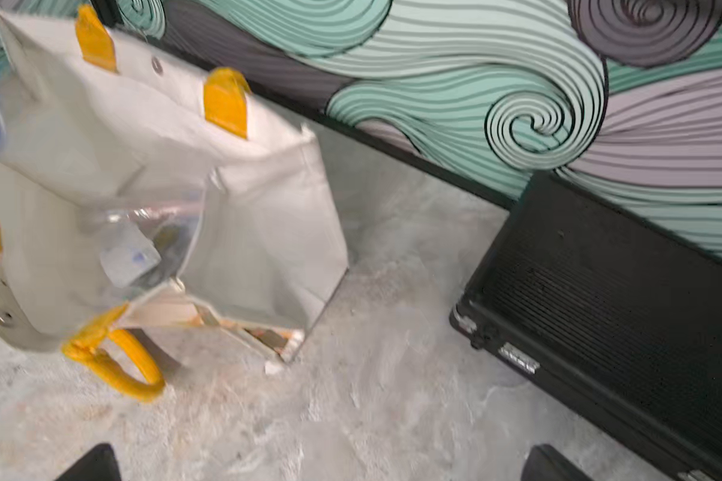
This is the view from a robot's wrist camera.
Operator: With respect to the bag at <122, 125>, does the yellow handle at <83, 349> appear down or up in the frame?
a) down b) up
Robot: a
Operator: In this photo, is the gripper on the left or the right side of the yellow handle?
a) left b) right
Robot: b
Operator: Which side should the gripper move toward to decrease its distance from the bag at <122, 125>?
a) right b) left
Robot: b
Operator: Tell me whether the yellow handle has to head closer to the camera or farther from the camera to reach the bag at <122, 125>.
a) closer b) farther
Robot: b
